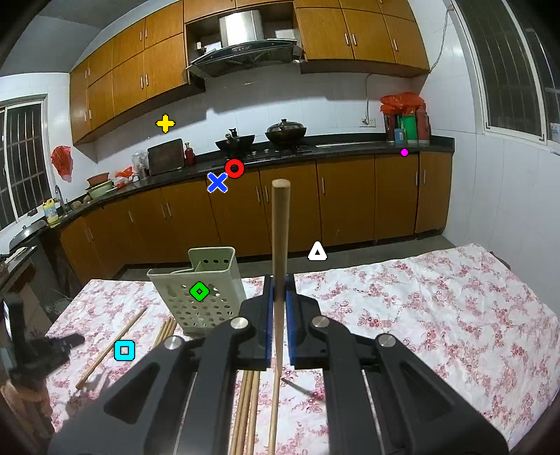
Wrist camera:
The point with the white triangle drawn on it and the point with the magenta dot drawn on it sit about 1.01 m from each other.
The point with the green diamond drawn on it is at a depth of 0.28 m.
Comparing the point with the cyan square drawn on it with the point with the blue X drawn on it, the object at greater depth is the point with the blue X drawn on it.
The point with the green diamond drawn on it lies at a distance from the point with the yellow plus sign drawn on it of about 2.11 m.
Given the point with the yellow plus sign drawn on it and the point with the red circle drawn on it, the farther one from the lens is the point with the yellow plus sign drawn on it.
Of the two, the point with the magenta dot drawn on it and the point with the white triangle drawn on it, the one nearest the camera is the point with the magenta dot drawn on it.
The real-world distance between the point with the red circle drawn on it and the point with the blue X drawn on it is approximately 0.15 m.
